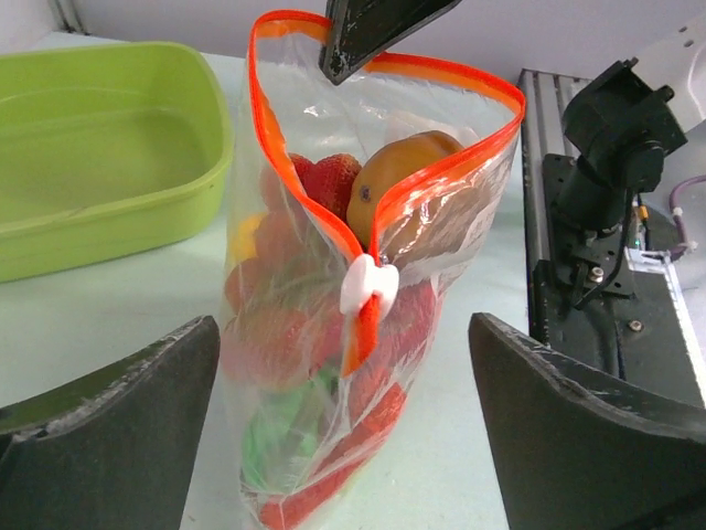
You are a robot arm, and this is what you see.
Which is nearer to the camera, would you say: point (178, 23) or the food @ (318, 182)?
Depth-wise, of point (178, 23) and the food @ (318, 182), the nearer is the food @ (318, 182).

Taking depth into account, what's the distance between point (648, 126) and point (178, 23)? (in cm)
The vector from point (648, 126) to point (178, 23) has a length of 68.8 cm.

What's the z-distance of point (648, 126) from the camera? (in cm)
Point (648, 126) sits 36.9 cm from the camera.

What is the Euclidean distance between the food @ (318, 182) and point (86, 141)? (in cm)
The actual distance between the food @ (318, 182) and point (86, 141) is close to 43.2 cm.

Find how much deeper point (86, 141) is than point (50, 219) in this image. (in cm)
The depth of point (86, 141) exceeds that of point (50, 219) by 18.5 cm.

